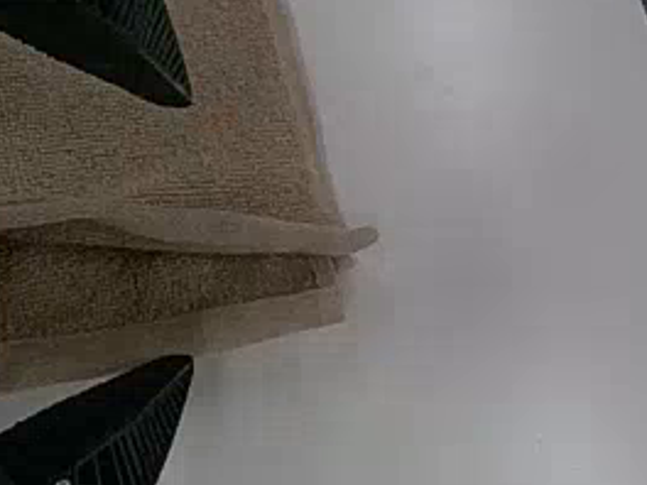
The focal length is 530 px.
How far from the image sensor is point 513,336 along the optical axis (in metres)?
0.251

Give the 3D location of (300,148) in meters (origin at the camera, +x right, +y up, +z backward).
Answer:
(-0.010, 0.044, -0.251)

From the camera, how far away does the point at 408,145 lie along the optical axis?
27.2cm

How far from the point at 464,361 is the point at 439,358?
13 mm

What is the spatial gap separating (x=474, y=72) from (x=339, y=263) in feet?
0.490

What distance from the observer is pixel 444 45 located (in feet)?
0.992

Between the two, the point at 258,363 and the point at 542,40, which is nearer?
the point at 258,363

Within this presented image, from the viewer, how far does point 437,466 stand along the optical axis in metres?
0.223

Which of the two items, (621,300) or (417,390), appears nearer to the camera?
(417,390)

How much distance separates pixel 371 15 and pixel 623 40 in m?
0.196

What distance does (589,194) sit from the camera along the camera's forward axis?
0.293 meters

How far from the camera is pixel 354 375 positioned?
0.227 metres

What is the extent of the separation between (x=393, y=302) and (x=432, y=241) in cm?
3.9

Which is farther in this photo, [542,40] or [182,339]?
[542,40]

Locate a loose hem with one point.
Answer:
[226, 231]

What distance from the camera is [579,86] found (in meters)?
0.322

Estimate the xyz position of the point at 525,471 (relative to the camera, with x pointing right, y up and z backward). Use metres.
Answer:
(0.091, -0.103, -0.231)

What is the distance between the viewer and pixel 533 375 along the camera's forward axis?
0.247 m
